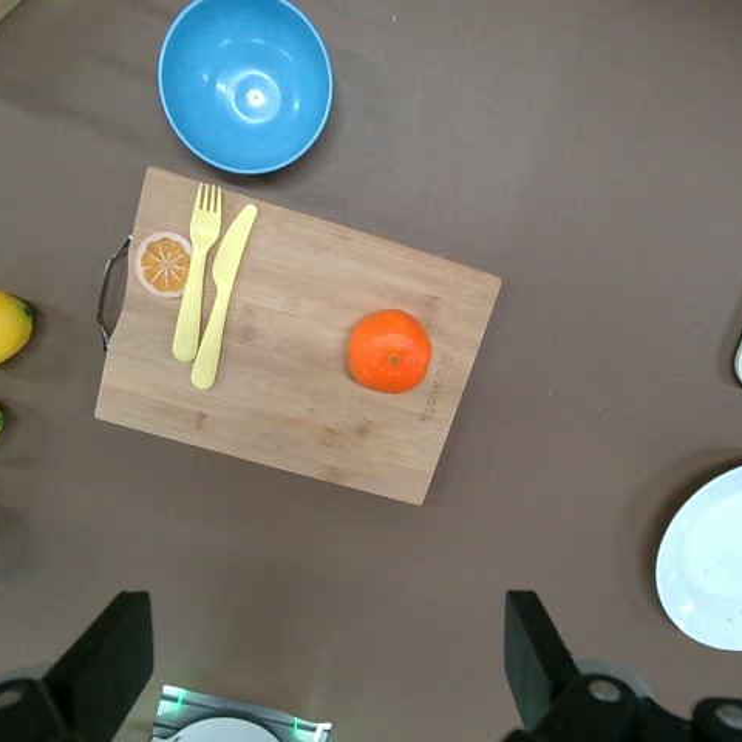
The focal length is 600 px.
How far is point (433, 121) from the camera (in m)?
0.53
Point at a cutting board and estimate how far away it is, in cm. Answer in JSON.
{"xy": [286, 408], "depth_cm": 57.4}
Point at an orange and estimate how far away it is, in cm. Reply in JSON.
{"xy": [388, 340], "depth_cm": 49.9}
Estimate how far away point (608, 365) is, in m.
0.59
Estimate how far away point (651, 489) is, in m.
0.63
